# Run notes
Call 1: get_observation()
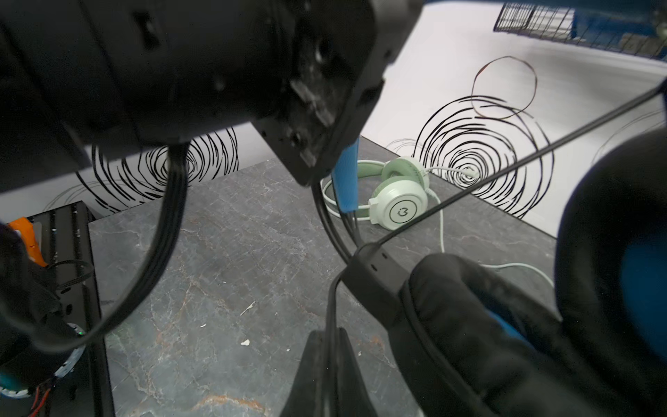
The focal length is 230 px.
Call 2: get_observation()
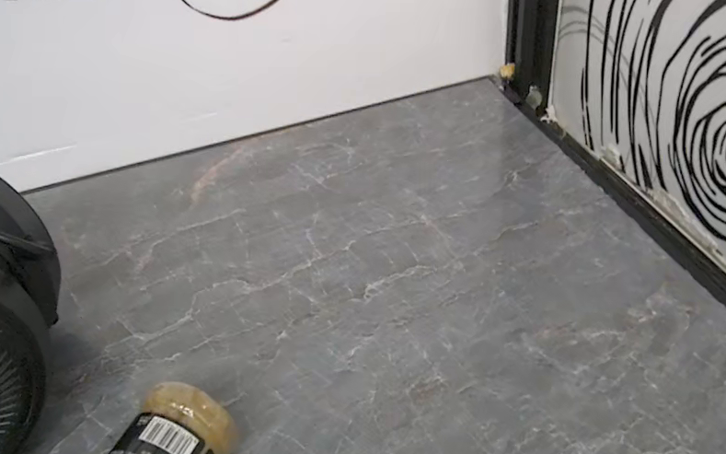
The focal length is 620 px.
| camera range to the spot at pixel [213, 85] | 47.9 centimetres. |
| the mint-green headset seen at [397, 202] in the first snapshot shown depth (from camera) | 41.3 centimetres. |
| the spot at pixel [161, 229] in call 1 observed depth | 7.9 centimetres. |
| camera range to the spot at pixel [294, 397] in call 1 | 6.1 centimetres. |
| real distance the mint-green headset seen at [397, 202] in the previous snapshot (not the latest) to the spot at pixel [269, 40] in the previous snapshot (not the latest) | 37.5 centimetres. |
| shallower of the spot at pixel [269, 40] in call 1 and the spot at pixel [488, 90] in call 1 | The spot at pixel [269, 40] in call 1. |
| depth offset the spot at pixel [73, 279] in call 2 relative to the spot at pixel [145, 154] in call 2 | -13.1 centimetres. |
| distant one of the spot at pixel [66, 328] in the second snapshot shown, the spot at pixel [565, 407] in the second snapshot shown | The spot at pixel [66, 328] in the second snapshot shown. |
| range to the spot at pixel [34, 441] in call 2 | 27.2 centimetres. |
